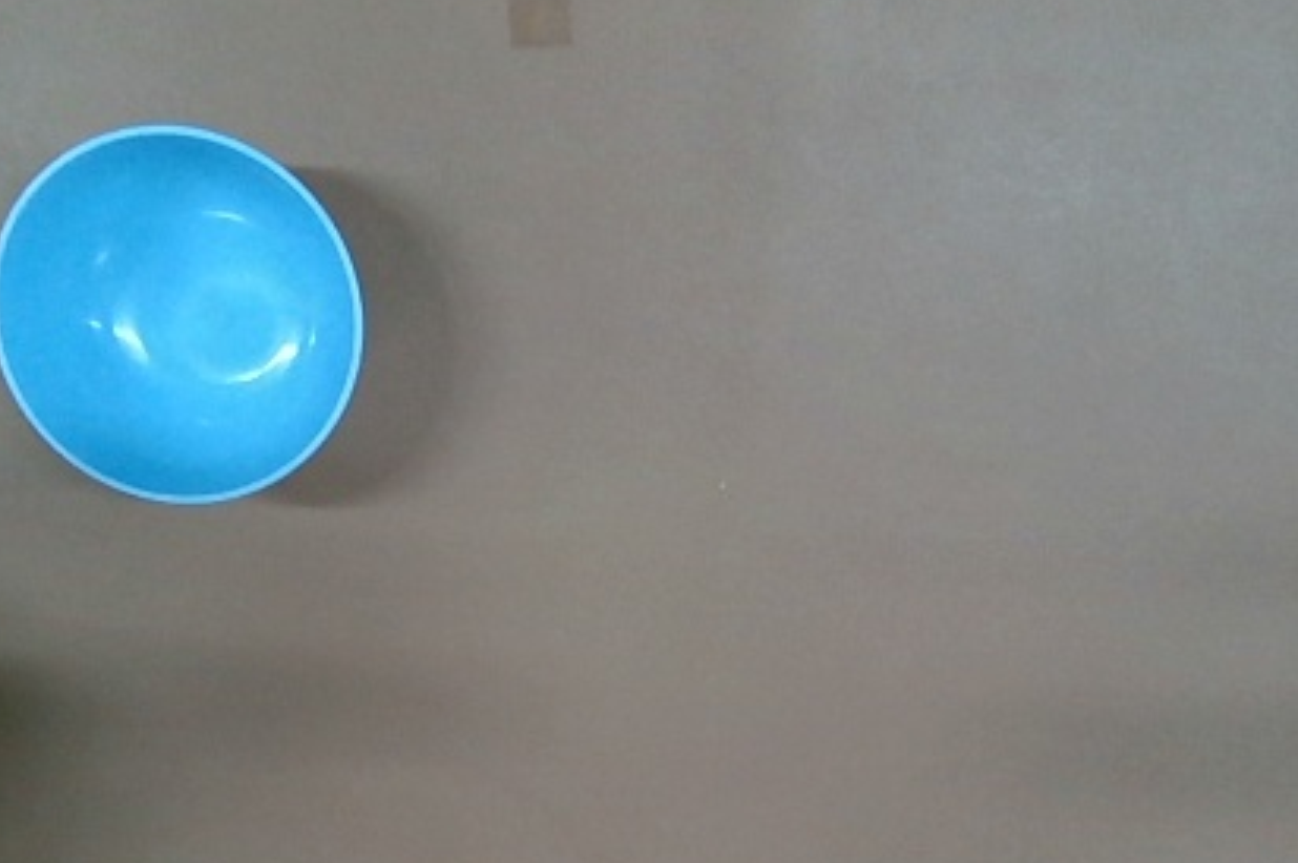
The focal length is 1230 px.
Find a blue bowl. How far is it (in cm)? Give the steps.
Position in the image: (174, 288)
Edge pixels: (174, 127), (174, 502)
Span in the image = 502 - 127 = 375 px
Actual span: about 13.4 cm
Depth = focal length * actual span / span in the image = 1230 * 13.4 / 375 = 44.0 cm
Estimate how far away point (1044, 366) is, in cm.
50.1
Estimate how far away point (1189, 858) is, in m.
0.55
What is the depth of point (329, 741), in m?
0.53
